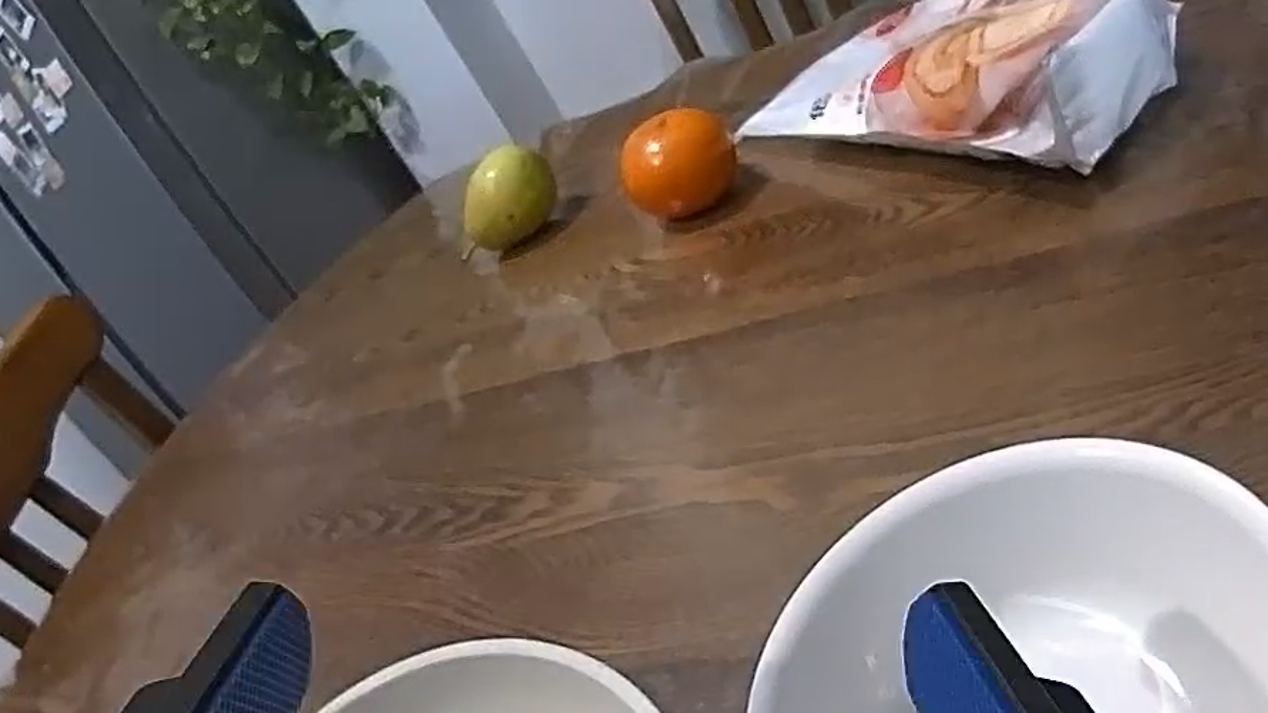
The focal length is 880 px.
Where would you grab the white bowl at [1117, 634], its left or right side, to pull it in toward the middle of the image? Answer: left
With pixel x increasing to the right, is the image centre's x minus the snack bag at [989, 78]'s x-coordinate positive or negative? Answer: negative
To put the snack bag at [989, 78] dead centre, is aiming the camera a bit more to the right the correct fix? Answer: yes
